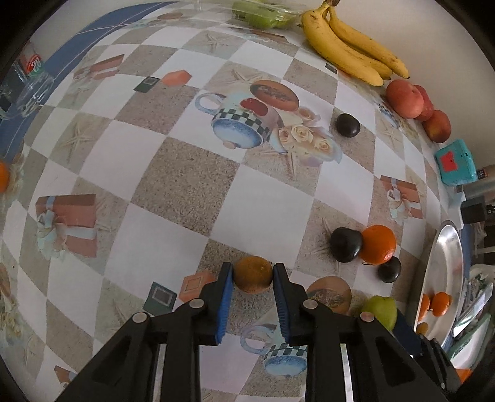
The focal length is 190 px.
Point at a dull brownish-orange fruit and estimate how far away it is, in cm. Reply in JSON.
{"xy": [253, 274], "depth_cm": 11.3}
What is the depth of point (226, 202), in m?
0.136
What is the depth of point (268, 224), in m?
0.139
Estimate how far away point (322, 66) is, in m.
0.189
